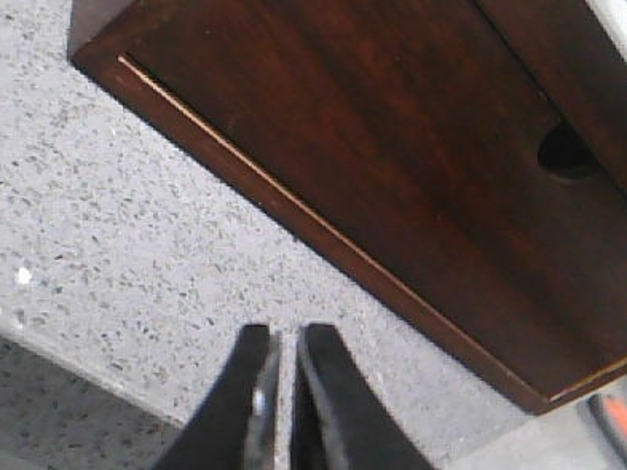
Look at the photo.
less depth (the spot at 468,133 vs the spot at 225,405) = the spot at 225,405
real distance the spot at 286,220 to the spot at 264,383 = 9 inches
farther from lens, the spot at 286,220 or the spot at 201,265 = the spot at 286,220
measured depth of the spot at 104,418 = 8 inches
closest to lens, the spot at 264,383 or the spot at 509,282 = the spot at 264,383
